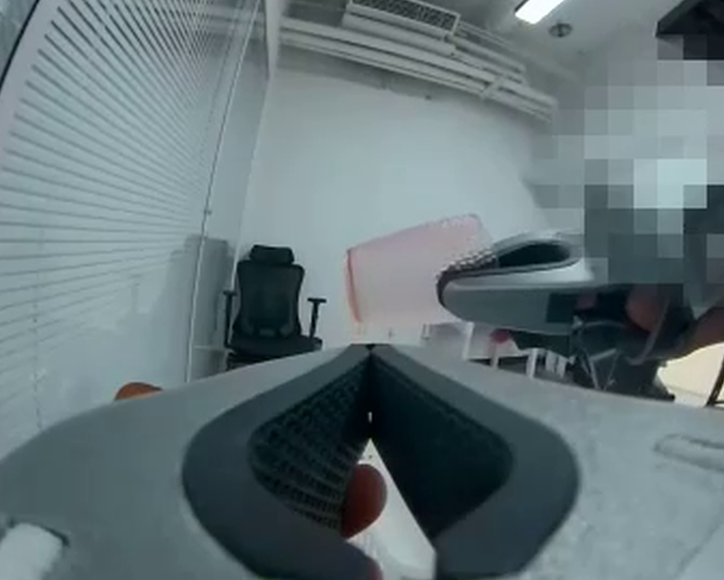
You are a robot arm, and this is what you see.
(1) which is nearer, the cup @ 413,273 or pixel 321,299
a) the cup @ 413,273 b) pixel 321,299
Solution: a
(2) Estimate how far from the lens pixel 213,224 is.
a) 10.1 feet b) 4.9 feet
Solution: b
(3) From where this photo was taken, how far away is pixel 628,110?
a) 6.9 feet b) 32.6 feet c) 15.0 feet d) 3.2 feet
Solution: a
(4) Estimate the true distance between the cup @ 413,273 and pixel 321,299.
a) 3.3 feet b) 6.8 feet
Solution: b
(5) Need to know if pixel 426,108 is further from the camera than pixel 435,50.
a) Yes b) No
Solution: a
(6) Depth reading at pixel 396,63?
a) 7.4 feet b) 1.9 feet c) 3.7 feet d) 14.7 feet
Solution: a
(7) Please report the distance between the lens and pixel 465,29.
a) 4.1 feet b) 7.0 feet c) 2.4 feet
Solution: b
